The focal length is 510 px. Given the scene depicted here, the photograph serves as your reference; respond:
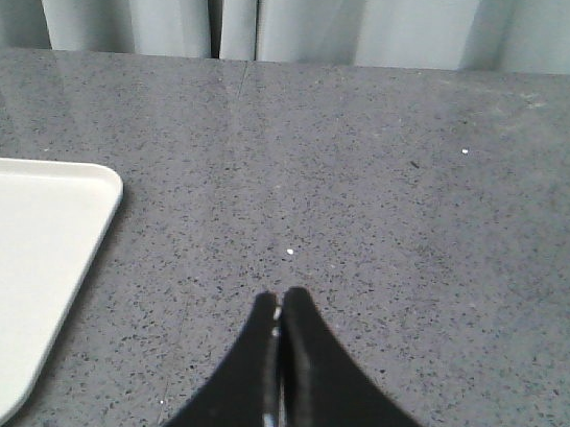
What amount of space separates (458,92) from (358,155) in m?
0.169

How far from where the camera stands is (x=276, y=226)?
1.255ft

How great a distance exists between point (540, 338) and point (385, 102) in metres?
0.285

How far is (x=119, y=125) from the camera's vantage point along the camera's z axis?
47.6 cm

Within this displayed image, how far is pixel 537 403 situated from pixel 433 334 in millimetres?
62

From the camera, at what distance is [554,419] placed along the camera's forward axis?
11.02 inches

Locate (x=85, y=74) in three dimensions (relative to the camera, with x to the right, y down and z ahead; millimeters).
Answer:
(-215, -149, 546)

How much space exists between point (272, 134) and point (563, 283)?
0.859 ft

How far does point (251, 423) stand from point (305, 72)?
1.755ft

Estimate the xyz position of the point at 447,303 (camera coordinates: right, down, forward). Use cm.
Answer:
(10.4, 5.7, 33.5)

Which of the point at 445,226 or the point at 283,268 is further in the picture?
the point at 445,226

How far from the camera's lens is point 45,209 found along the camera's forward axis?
1.251 ft

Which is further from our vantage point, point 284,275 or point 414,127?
point 414,127

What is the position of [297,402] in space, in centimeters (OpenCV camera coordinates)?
(0.2, 2.9, 8.0)

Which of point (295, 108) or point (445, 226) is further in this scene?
point (295, 108)

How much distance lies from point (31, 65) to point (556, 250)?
1.772 ft

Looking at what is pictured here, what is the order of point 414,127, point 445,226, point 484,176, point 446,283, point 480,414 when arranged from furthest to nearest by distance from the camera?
point 414,127, point 484,176, point 445,226, point 446,283, point 480,414

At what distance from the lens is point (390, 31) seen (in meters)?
0.590

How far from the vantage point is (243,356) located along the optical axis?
0.086 m

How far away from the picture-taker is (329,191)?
415 millimetres

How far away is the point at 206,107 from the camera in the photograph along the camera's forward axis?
507 millimetres

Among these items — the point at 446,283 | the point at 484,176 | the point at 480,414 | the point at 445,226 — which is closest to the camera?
the point at 480,414

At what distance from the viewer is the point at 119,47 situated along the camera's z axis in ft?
2.043
